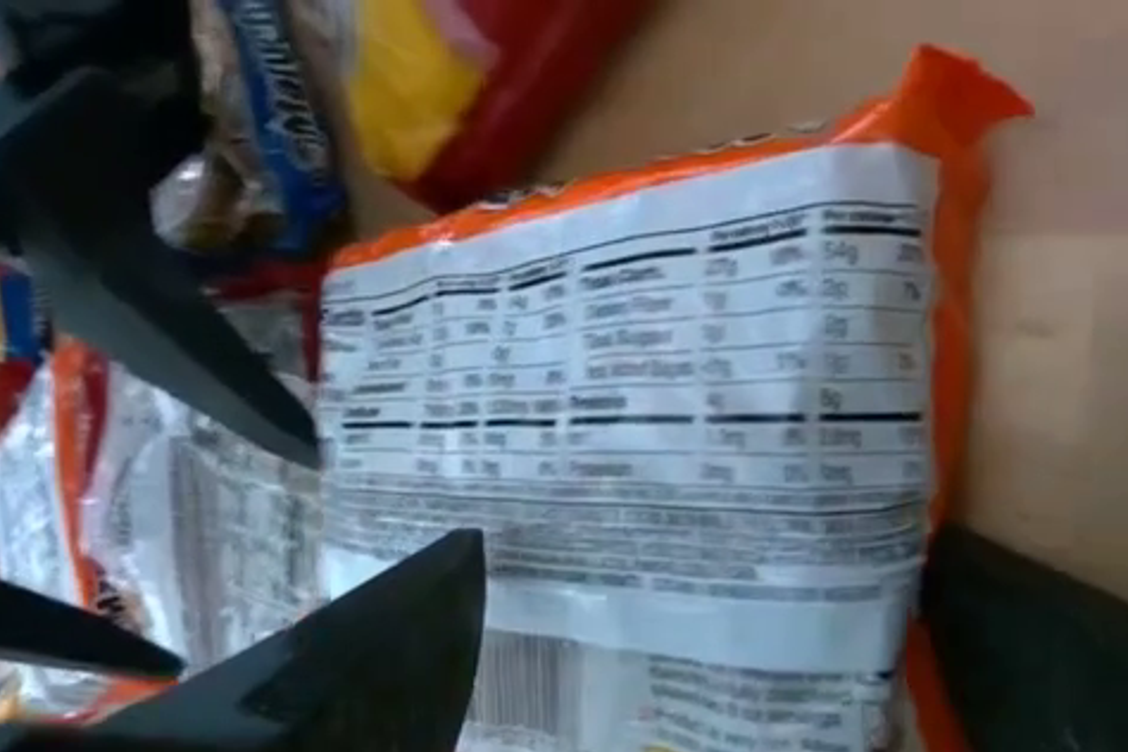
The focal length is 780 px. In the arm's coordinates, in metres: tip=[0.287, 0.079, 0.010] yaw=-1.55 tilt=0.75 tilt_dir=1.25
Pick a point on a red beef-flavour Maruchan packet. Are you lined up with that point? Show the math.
Red beef-flavour Maruchan packet: at (648, 353)
Spot straight below the gripper: (709, 560)
Gap right in the image ~ -0.004 m
Gap up in the image ~ 0.029 m
Image right, in the arm's axes = (cos(yaw), sin(yaw)) = (cos(-1.55), sin(-1.55)) = (0.021, -1.000)
Image up, in the arm's axes = (-sin(yaw), cos(yaw)) = (1.000, 0.021)
Move = gap right * image right + gap up * image up = -0.004 * (0.021, -1.000) + 0.029 * (1.000, 0.021) = (0.029, 0.005) m
Target = tip + move = (0.287, 0.079) + (0.029, 0.005) = (0.316, 0.084) m
Distance to move = sqrt(0.029**2 + 0.005**2) = 0.029 m
Lined up (within 0.02 m)? 0.029 >= 0.02, so no
